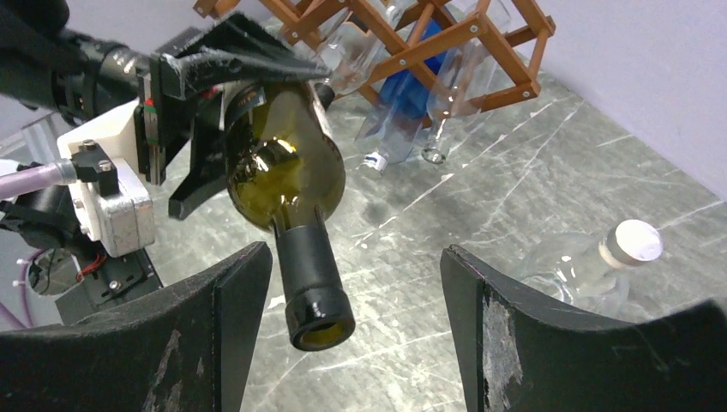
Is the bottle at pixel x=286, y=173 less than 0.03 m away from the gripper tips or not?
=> No.
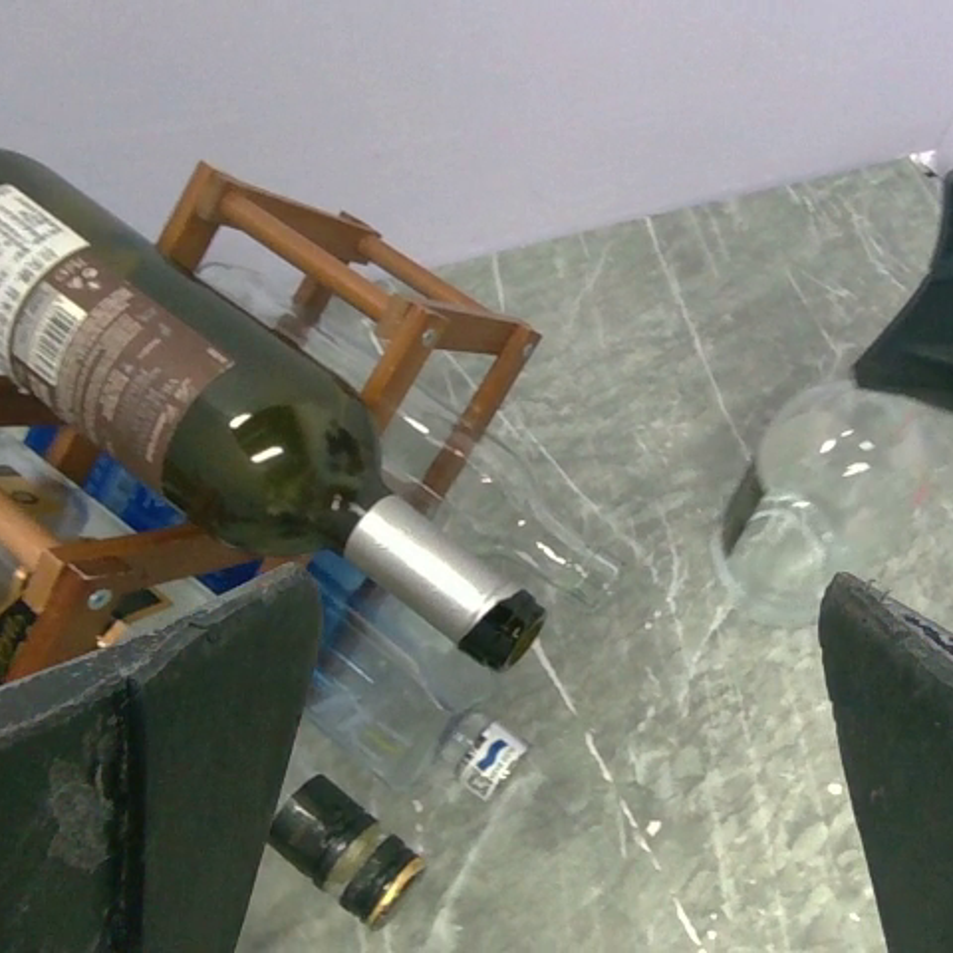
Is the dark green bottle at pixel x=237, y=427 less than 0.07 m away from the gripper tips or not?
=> No.
